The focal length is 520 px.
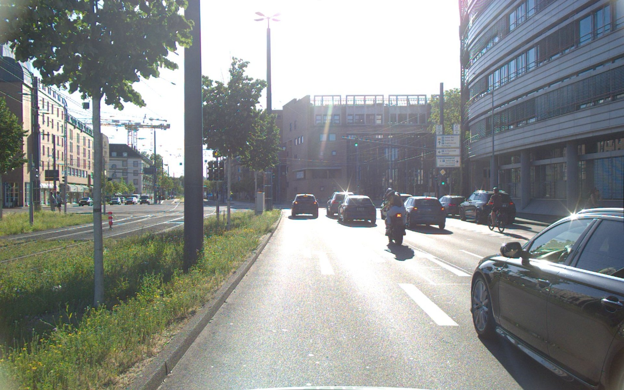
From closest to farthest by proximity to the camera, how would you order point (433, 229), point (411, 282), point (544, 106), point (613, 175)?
1. point (411, 282)
2. point (433, 229)
3. point (613, 175)
4. point (544, 106)

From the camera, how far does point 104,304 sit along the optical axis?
648 centimetres

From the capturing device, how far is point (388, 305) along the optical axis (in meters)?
7.30

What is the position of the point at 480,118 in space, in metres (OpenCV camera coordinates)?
(13.68, -5.87, 43.99)

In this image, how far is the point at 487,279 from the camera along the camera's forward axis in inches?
228

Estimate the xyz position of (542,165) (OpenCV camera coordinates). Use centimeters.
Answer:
(1516, -169, 3523)

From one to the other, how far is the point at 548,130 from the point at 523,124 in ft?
12.7

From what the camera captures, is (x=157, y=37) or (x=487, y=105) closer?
(x=157, y=37)

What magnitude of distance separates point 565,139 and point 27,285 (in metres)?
28.9

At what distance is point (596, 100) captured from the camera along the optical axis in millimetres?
27503

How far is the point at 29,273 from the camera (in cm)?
1042

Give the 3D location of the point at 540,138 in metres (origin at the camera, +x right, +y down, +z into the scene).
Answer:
(13.97, -3.17, 32.85)

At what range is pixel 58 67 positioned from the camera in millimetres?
6187

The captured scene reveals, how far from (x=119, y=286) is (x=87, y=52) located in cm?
315

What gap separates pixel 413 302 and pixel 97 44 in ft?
17.3

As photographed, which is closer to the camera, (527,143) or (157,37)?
(157,37)

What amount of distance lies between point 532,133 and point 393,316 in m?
30.6

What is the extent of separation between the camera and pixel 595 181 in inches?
1147

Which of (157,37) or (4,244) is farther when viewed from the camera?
(4,244)

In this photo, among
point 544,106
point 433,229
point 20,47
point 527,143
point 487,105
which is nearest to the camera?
point 20,47

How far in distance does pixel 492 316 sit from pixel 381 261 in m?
6.34

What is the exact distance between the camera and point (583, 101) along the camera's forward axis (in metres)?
28.3

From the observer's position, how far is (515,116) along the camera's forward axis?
120ft
